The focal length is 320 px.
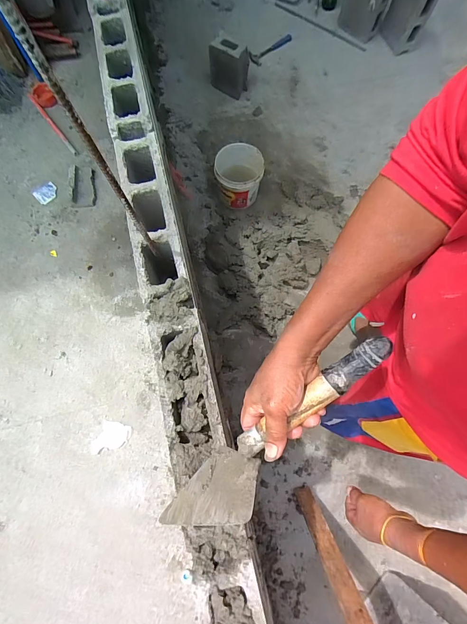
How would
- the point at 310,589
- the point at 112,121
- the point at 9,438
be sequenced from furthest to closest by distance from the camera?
the point at 9,438
the point at 310,589
the point at 112,121

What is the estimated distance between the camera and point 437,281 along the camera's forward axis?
27.9 cm

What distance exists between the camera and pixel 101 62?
79.3 centimetres

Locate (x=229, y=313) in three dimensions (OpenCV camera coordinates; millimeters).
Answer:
(-16, 8, 1287)

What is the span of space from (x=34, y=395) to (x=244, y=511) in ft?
3.785

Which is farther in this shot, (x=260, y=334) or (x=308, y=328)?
(x=260, y=334)

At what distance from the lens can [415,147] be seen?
10.79 inches

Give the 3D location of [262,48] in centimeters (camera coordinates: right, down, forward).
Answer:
(16.0, -146.5, 182.0)

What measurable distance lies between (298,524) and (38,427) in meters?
1.009

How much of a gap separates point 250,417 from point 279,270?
3.218ft

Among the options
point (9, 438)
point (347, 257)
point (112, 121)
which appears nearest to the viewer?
point (347, 257)

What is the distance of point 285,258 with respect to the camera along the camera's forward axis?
1.323 m

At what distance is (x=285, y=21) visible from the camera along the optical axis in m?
1.879

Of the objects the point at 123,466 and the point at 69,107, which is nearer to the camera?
the point at 69,107

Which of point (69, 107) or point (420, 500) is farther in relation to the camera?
point (420, 500)

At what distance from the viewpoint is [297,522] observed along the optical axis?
1.087m

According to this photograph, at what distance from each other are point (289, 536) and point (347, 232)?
1.132 m

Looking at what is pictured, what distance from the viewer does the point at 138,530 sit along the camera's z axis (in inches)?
42.39

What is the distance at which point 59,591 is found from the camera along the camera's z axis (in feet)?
3.323

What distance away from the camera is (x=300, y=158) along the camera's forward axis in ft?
5.230

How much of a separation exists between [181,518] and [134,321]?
0.998 m

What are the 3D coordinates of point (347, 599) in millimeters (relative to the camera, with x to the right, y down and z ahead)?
(267, 672, 733)

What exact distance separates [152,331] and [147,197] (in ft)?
0.990
